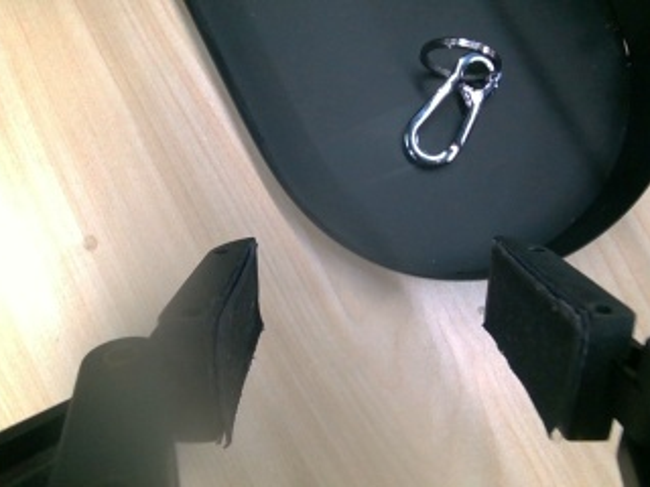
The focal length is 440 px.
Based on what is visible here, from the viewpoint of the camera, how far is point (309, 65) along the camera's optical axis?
0.594 ft

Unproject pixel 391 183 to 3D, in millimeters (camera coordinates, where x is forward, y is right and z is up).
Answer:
(178, 27, 24)

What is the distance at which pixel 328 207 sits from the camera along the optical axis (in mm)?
179

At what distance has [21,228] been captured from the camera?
18.4cm

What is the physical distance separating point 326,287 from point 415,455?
0.077 metres

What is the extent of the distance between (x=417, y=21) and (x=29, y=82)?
0.164 meters

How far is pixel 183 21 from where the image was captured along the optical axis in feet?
0.606

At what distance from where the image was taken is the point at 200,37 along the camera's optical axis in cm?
18.4

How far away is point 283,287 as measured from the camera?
0.588ft

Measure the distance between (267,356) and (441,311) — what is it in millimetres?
73

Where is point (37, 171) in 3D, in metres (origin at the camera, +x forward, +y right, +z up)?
(0.184, -0.119, 0.030)

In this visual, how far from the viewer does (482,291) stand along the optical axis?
0.177 metres

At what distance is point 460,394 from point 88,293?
0.156 meters

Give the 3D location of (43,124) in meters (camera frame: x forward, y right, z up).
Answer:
(0.185, -0.117, 0.050)

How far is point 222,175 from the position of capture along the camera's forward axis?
7.14 inches

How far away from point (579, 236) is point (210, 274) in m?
0.137

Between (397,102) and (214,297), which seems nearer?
(214,297)

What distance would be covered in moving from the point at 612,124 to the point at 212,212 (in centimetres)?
16.6

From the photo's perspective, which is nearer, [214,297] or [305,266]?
[214,297]

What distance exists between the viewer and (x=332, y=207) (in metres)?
0.179
